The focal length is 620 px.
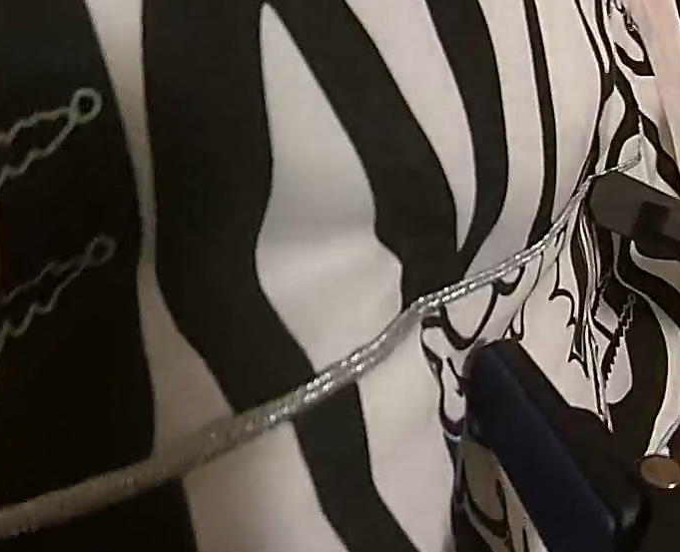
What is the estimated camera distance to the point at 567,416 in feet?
0.314

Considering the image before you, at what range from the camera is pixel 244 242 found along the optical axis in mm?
74

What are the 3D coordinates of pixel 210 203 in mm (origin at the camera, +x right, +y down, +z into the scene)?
(-15, -8, 71)

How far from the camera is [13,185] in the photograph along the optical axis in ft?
0.188

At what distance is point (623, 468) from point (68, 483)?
0.075 m

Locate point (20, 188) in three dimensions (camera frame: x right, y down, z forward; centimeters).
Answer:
(-3.3, -0.8, 5.8)

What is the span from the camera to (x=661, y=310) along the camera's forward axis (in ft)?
0.785

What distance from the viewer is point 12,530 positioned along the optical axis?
55 mm

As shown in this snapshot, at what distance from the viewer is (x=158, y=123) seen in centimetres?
6.6

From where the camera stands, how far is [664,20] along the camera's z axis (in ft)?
1.389

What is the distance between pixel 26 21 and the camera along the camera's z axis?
0.183ft

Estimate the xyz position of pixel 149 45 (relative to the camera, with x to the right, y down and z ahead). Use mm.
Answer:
(-21, -26, 65)

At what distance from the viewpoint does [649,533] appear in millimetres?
69

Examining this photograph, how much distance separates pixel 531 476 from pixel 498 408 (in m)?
0.015
